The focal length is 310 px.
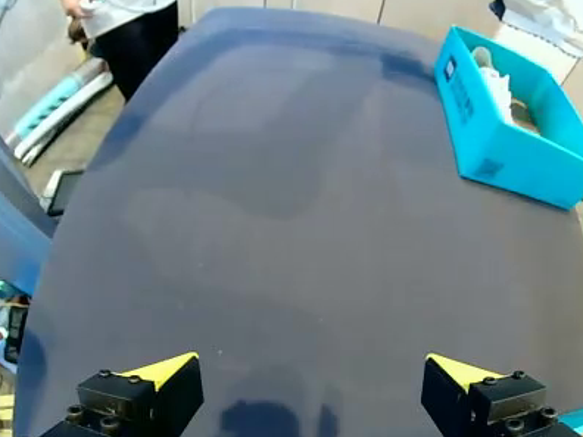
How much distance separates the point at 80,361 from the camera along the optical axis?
0.30 meters

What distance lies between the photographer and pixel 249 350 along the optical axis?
32.8 cm

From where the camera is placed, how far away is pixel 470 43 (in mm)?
564

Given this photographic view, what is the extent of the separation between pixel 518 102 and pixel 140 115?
2.994ft

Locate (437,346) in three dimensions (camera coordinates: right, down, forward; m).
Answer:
(0.183, 0.159, 0.334)

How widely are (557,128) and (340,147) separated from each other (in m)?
0.54

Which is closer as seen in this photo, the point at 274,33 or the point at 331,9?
the point at 274,33

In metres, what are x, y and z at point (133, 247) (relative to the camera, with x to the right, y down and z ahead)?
(-0.218, 0.036, 0.386)

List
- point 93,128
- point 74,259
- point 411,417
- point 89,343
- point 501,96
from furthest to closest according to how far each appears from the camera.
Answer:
point 93,128
point 501,96
point 74,259
point 89,343
point 411,417

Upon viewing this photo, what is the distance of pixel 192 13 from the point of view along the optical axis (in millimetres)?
1947

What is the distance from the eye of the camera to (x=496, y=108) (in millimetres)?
372

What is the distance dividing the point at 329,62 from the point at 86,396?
705 millimetres

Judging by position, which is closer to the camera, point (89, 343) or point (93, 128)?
point (89, 343)

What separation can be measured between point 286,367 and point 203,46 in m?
0.71

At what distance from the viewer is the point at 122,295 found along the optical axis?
0.35m

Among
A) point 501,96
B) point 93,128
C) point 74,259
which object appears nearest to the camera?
point 74,259

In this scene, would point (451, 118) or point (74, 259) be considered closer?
point (74, 259)

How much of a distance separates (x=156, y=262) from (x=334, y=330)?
0.24 m

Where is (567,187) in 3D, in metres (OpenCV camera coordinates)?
(0.519, -0.075, 0.414)

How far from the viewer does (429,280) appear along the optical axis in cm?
38.0

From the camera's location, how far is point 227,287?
14.40 inches

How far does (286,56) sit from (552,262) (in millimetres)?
685

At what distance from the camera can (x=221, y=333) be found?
0.34 meters
